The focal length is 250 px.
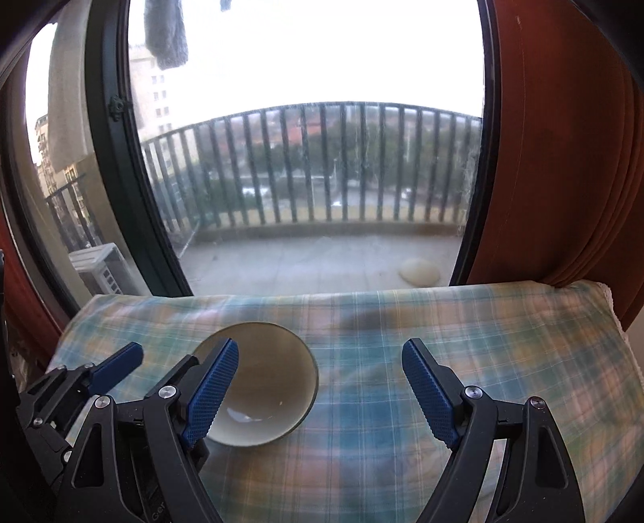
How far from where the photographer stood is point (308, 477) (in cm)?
17.0

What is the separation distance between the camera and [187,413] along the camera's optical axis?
0.200 feet

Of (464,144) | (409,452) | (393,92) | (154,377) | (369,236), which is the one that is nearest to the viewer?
(409,452)

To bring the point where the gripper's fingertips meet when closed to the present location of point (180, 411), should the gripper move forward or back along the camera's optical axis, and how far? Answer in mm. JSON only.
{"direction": "back", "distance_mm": 68}

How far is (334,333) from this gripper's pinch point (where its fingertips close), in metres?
0.177

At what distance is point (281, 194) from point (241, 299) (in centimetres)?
21.7

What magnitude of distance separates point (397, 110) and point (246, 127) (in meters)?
0.259

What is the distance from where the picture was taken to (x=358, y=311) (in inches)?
12.63

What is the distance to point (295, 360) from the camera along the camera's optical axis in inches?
8.47

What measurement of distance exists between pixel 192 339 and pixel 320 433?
207mm

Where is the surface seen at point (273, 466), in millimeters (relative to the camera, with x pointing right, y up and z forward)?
(-43, -180, 179)

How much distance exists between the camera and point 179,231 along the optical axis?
51.3 cm

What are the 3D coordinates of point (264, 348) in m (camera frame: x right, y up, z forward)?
(-0.054, -0.073, 0.233)

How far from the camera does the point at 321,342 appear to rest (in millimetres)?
294

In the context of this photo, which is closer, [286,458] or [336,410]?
[286,458]

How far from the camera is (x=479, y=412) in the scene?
57 millimetres

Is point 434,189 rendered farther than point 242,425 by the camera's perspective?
Yes

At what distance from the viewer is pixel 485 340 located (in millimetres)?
266

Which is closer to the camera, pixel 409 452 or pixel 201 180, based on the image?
pixel 409 452

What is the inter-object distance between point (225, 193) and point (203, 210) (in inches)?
2.80

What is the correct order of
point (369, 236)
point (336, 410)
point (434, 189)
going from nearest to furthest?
point (336, 410)
point (434, 189)
point (369, 236)

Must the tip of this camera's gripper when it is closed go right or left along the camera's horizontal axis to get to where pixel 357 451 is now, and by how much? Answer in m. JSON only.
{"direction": "right", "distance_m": 0.035}

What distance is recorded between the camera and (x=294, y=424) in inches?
6.18

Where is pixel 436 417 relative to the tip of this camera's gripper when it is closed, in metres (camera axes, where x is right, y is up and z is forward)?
(0.040, -0.014, -0.059)

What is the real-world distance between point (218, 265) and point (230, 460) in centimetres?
47.0

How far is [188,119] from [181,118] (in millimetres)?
15

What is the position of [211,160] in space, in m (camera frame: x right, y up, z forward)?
(-0.207, 0.217, 0.406)
